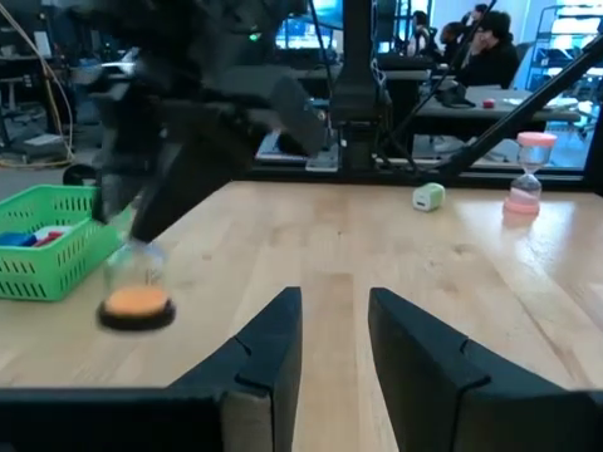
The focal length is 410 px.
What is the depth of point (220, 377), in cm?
6.1
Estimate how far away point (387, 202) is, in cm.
55.7
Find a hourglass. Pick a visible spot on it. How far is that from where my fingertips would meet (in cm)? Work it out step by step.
Where the fingertips would meet: pixel (333, 301), depth ~ 11.0 cm
Hourglass: pixel (537, 143), depth ~ 49.6 cm
Ahead = object depth - fingertip depth = 49.6 - 11.0 = 38.6 cm
Right of the fingertips ~ 28.6 cm
Down from the fingertips ~ -12.5 cm
Total distance = sqrt(ahead**2 + right**2 + down**2) = sqrt(38.6**2 + 28.6**2 + (-12.5)**2) = 49.6 cm
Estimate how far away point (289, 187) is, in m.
0.613
